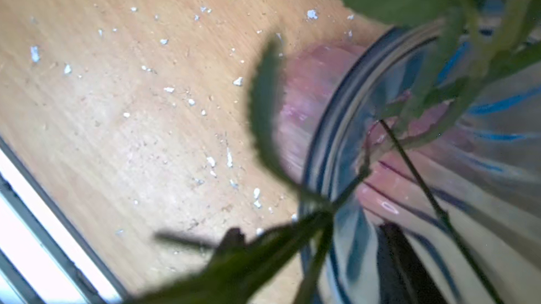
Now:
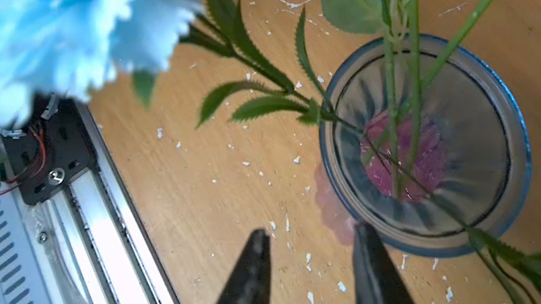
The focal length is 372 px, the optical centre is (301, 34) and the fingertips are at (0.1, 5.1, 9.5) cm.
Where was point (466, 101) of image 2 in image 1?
out of view
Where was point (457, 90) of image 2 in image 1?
[536, 87]
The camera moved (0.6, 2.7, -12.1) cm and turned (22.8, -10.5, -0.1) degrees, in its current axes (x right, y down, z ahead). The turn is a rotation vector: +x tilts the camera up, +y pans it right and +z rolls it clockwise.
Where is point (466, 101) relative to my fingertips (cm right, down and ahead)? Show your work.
Same point in image 1: out of view, so can't triangulate
Depth by eye ≈ 20.5 cm
Right of the camera ≈ 9.1 cm
Down from the camera ≈ 3.5 cm
From the fingertips = (right, down, depth) − fingertips = (9.1, 3.5, 20.5) − (0.1, 5.1, 9.5) = (9.0, -1.6, 11.0) cm
Between the fingers? no
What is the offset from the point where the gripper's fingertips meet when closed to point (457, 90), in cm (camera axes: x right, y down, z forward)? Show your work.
Same point in image 1: (536, 87)
Lens distortion: small
With the camera's turn undone = (536, 87) rotated by (-22.8, 10.5, 0.1) degrees = (701, 284)
Shift in x = 701 − 457 = 244 px
Pixels from centre = 701 − 301 = 400 px
Depth = (focal length × move right − pixels from centre × move ahead) ÷ shift = (372 × 0.6 − 400 × (-12.1)) ÷ 244 = (223.2 − (-4840)) ÷ 244 = 5063.2 ÷ 244 = 20.8 cm
Right of the camera ≈ 8.7 cm
Down from the camera ≈ 2.9 cm
From the fingertips = (right, down, depth) − fingertips = (8.7, 2.9, 20.8) − (0.1, 5.1, 9.5) = (8.6, -2.2, 11.3) cm
Between the fingers? no
